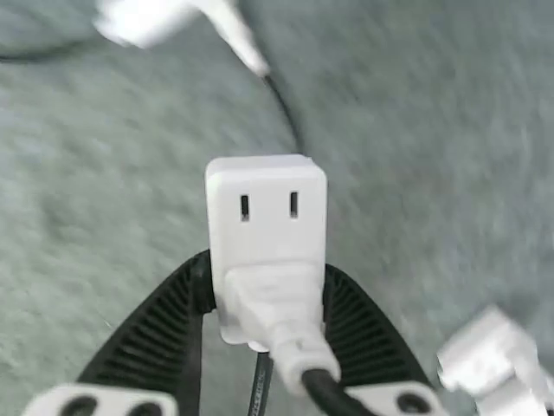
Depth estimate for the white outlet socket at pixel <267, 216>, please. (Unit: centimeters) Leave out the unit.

11

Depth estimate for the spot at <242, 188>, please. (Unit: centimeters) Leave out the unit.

11

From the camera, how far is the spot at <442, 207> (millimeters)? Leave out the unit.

220

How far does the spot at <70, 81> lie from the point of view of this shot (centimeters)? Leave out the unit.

20

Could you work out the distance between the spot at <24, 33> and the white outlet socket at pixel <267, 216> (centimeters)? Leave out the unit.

17

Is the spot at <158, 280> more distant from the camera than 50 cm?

no

